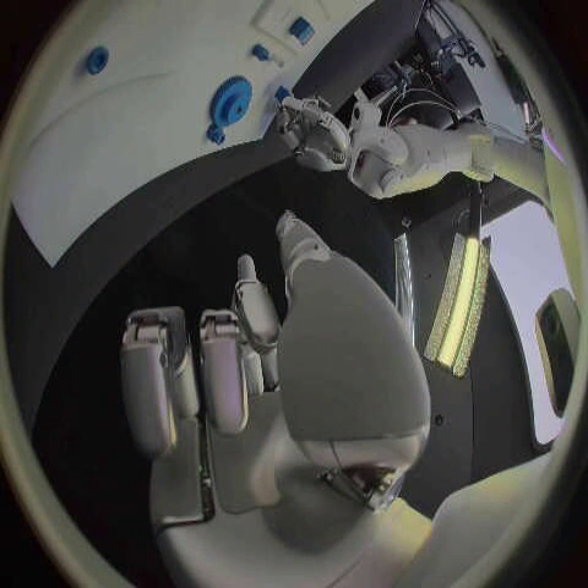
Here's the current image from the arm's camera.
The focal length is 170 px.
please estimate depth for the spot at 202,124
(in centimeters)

15.1

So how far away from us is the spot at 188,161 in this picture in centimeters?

18.4

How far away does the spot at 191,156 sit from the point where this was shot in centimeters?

18.3

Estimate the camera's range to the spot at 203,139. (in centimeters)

17.5

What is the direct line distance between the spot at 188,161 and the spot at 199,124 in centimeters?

5.3

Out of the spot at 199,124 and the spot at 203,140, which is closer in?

spot at 199,124

